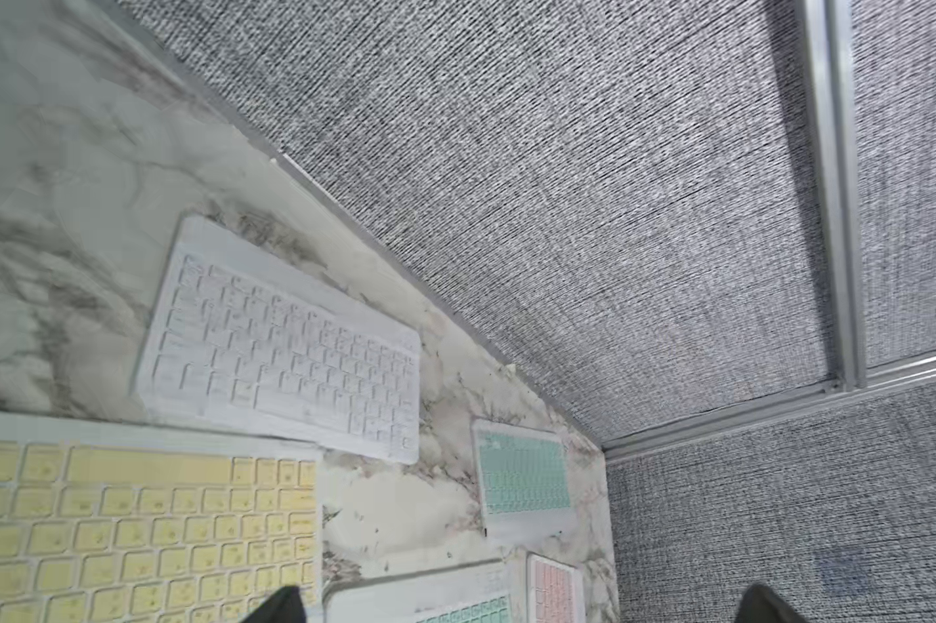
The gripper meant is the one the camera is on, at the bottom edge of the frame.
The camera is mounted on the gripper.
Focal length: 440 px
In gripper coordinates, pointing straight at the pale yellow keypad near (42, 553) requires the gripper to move down.
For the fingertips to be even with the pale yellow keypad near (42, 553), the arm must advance 9.6 centimeters.
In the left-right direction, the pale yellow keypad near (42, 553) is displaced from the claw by 24.1 centimeters to the left.
